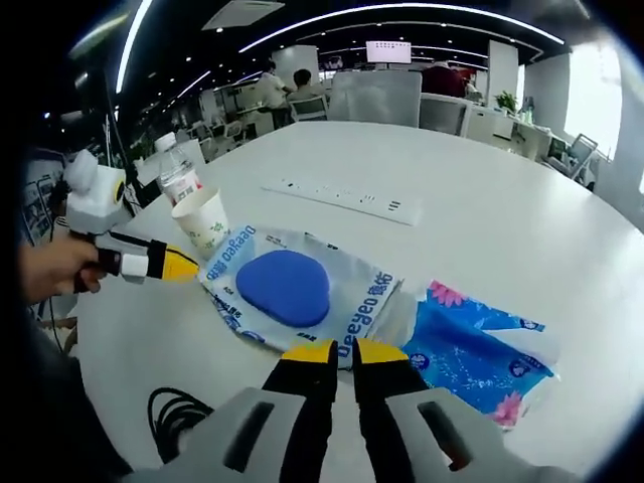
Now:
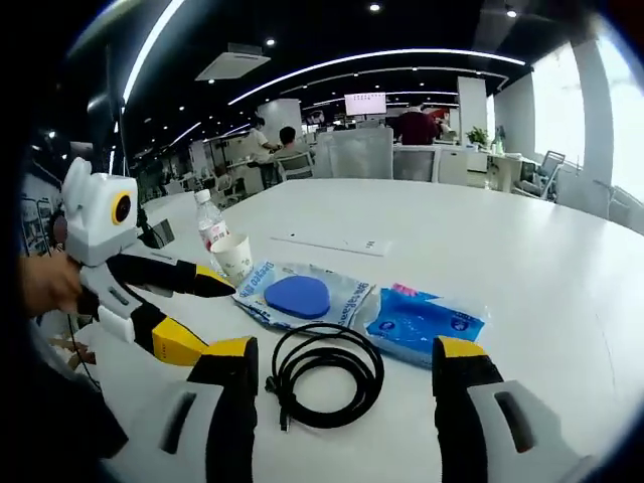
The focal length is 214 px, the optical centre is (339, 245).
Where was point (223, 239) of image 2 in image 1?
[190, 197]
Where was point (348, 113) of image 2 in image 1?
[369, 60]
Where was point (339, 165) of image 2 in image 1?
[357, 109]
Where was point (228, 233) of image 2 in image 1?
[200, 188]
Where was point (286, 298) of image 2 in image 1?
[266, 287]
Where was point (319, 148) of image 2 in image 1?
[336, 90]
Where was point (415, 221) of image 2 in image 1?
[451, 182]
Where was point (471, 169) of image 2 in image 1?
[497, 134]
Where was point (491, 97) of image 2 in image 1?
[523, 66]
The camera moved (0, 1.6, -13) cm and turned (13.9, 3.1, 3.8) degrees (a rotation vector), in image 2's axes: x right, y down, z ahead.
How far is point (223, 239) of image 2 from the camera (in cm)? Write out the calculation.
In image 1: (190, 197)
Lens distortion: too large to triangulate
Depth: about 37.1 cm
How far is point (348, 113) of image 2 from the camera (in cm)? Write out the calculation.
In image 1: (369, 60)
Lens distortion: too large to triangulate
Depth: about 264.6 cm
